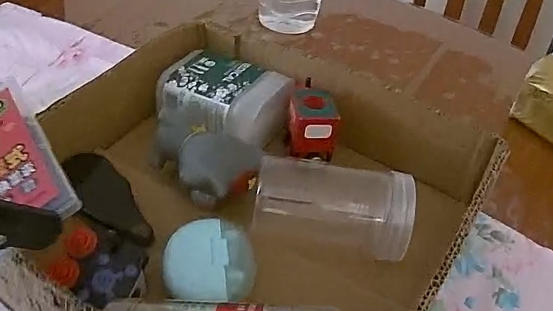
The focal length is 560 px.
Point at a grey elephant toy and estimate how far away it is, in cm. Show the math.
Location: (218, 167)
Edge pixels: (189, 193), (213, 134)
Apparent span = sqrt((213 - 189)^2 + (193 - 134)^2) = 64 px
Physical span: about 4.0 cm
Depth = focal length * physical span / apparent span = 560 * 4.0 / 64 = 35.0 cm
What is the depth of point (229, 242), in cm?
30.2
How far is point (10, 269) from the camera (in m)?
0.25
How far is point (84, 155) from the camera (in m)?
0.35
